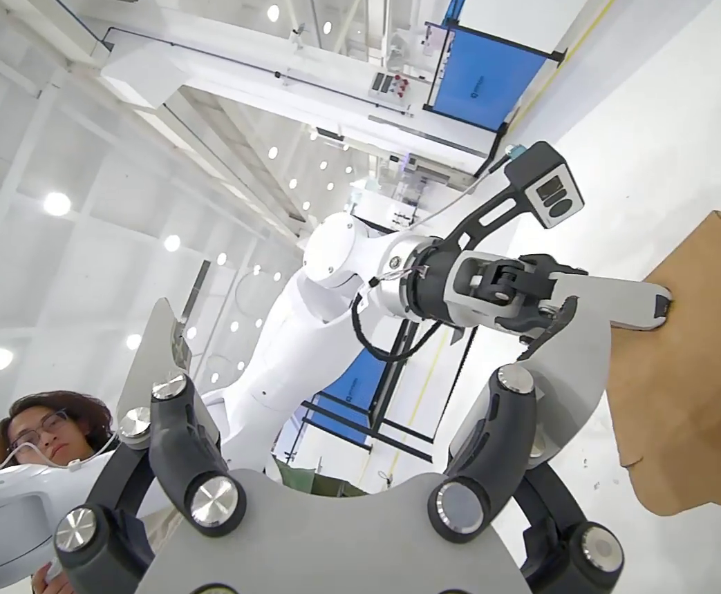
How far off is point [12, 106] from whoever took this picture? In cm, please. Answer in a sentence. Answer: Measured from the camera, point [12, 106] is 218.3 centimetres away.
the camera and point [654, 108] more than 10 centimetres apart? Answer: Yes
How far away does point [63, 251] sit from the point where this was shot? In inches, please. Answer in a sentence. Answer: The depth of point [63, 251] is 110.6 inches.
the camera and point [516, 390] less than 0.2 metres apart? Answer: Yes
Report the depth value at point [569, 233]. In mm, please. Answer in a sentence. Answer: The camera sees point [569, 233] at a depth of 399 millimetres.
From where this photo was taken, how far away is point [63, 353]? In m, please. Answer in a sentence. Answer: Measured from the camera, point [63, 353] is 3.024 metres away.
